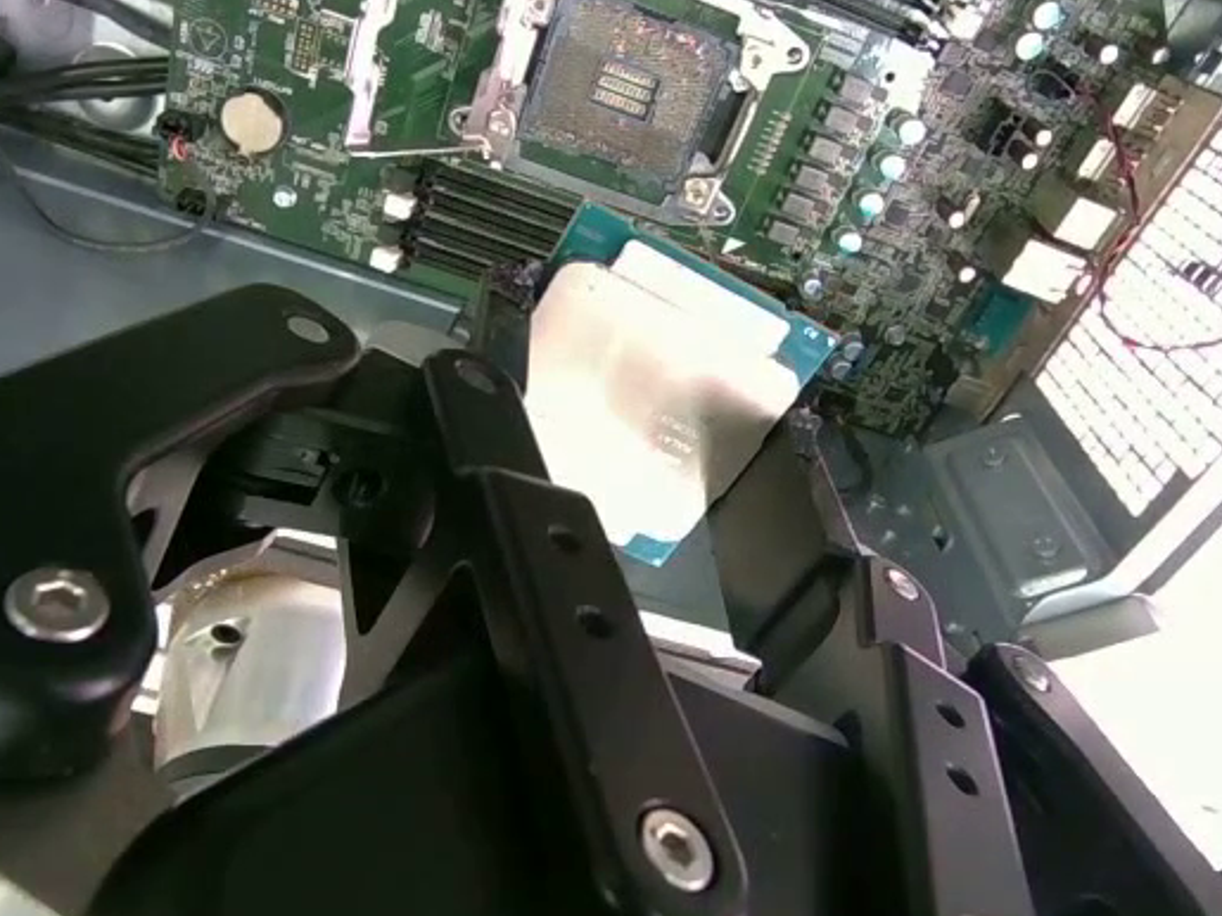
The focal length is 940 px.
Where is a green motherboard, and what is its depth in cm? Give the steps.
Position in the image: (834, 84)
Edge pixels: (164, 158), (1085, 158)
Span in the image = 1085 - 164 = 921 px
Actual span ≈ 30.8 cm
Distance from the camera = focal length * actual span / span in the image = 940 * 30.8 / 921 = 31.4 cm
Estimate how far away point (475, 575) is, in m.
0.086
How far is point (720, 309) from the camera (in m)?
0.147
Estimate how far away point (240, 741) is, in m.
0.390
